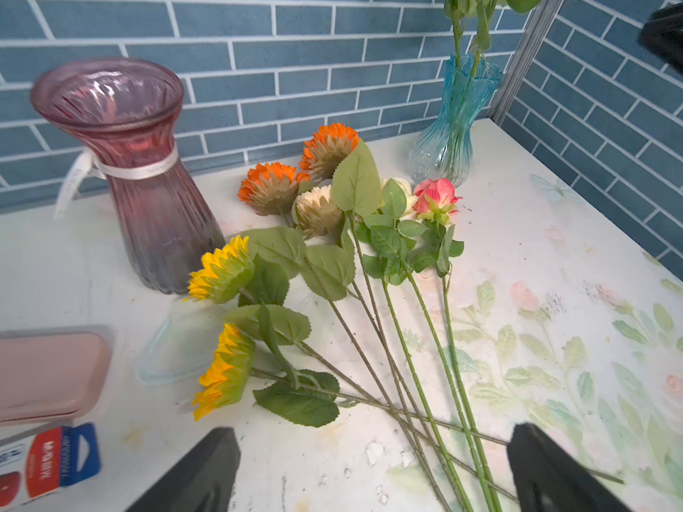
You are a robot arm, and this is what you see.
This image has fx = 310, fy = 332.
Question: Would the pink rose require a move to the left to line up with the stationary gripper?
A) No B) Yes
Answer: B)

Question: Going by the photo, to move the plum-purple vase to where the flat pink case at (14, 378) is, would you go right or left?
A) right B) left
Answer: B)

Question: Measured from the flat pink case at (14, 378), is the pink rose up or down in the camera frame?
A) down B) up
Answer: B)

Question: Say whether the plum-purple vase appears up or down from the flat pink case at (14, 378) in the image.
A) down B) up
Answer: B)

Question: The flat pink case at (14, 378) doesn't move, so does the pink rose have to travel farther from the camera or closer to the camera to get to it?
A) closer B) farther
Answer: A)

